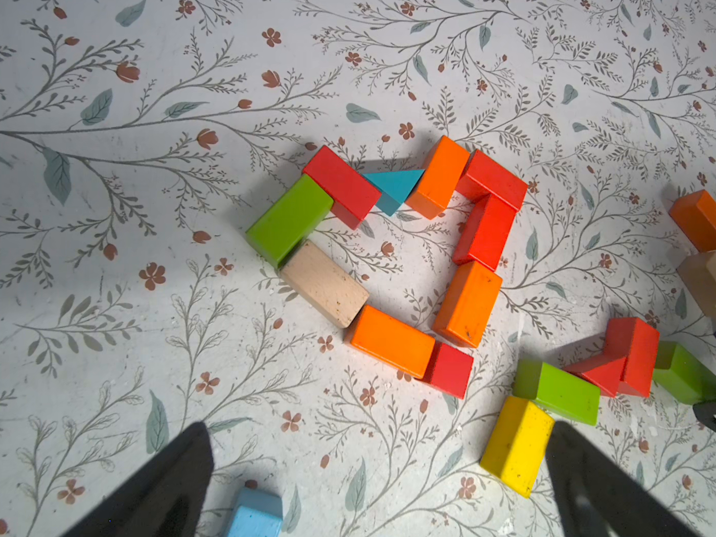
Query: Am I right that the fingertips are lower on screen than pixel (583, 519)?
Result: No.
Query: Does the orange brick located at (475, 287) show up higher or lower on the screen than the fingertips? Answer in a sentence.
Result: In the 2D image, the orange brick located at (475, 287) appears higher than the fingertips.
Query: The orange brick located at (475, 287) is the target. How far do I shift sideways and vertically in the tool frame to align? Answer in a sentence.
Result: You'd move 7.8 centimeters to the right and 6.6 centimeters down.
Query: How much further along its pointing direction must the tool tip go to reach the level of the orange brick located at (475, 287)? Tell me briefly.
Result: Estimated 16.9 centimeters.
